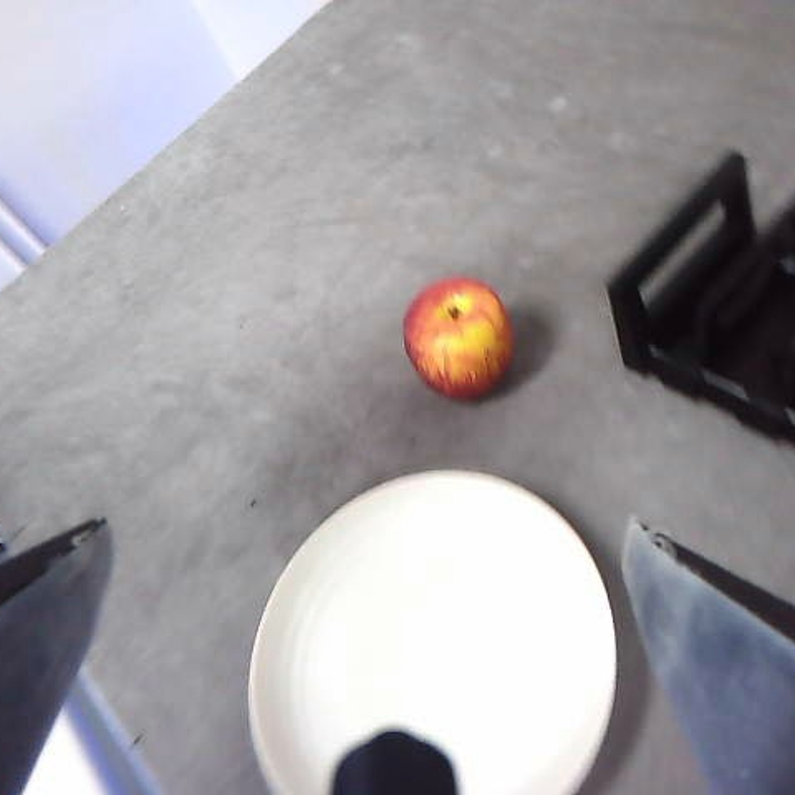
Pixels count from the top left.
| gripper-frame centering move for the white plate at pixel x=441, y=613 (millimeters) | 32 to the right and 199 down |
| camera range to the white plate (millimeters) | 428 |
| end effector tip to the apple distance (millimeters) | 341 |
